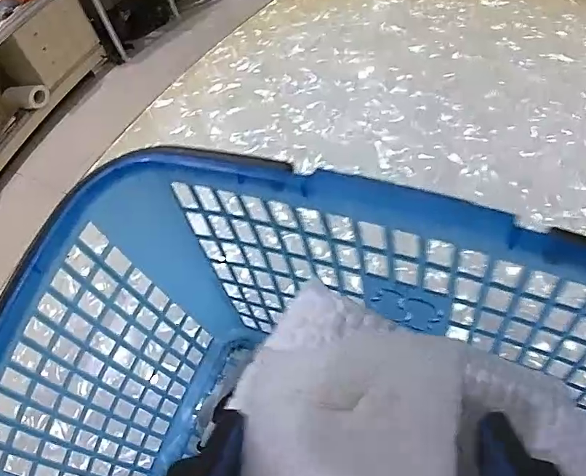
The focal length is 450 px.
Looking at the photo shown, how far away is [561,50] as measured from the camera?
368 millimetres

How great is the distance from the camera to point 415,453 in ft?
0.314

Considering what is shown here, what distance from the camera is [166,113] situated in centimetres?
42.7

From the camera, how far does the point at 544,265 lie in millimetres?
111

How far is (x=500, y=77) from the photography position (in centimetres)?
35.4

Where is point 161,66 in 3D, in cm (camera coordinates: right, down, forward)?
(-46.1, -59.3, 140.8)

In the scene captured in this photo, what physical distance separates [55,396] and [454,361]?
182 mm

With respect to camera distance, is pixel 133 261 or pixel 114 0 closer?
pixel 133 261

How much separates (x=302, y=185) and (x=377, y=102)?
0.828 feet

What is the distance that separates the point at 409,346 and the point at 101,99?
1534mm

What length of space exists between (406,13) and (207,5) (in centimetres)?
147.5

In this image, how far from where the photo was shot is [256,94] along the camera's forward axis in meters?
0.406

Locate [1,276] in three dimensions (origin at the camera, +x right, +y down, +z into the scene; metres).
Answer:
(-0.807, 0.073, 1.032)

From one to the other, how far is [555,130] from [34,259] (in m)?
0.357

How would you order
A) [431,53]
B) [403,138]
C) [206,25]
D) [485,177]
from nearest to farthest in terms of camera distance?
[485,177]
[403,138]
[431,53]
[206,25]

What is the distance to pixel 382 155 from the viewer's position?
32.4 cm

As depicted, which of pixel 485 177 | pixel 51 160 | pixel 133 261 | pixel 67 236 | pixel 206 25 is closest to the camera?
pixel 67 236

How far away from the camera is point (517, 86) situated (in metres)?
0.344

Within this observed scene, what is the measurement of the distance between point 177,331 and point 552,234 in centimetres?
19.1

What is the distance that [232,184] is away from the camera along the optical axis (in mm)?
153

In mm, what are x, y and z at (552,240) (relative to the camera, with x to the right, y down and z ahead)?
(71, -1, 109)

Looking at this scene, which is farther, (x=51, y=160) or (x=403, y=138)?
(x=51, y=160)
